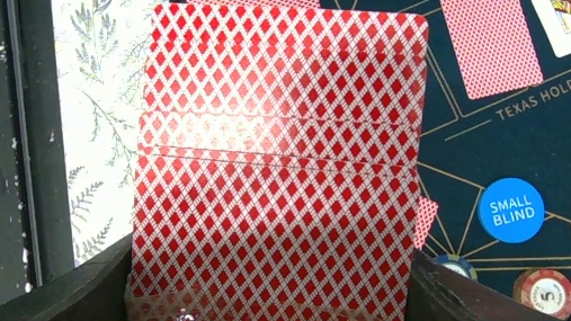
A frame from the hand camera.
L/R offset to the blue button from the tips? Reply in plain English. That's 19.1cm right.
L/R offset to the chip at column 543, row 291 from the tips? Reply in plain English. That's 20.8cm right.
Would the hand remain short of the blue button following a 7cm forward move along its axis? Reply YES or NO. YES
